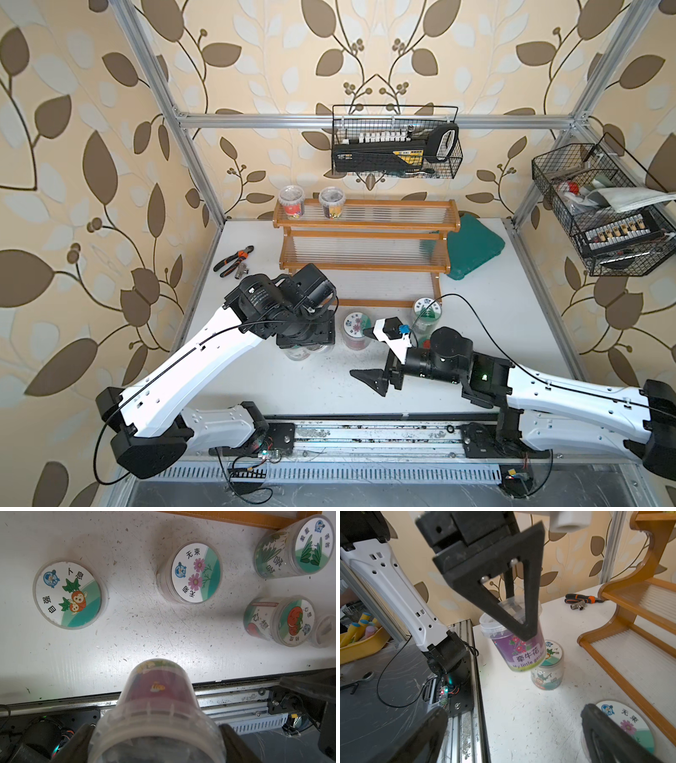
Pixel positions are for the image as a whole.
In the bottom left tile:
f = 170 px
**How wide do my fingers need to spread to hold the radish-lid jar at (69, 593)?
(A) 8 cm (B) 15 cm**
A

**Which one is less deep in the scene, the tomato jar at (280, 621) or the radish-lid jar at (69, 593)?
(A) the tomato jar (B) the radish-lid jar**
B

